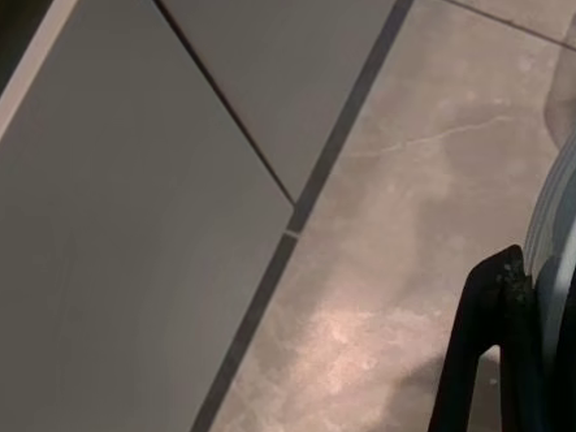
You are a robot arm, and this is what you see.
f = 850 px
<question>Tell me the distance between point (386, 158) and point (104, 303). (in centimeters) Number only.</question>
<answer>35.4</answer>
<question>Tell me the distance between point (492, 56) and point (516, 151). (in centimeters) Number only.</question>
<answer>8.9</answer>
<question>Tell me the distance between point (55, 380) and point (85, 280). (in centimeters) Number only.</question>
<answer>4.8</answer>
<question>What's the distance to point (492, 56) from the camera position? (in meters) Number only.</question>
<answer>0.720</answer>
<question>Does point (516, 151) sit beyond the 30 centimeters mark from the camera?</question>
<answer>Yes</answer>
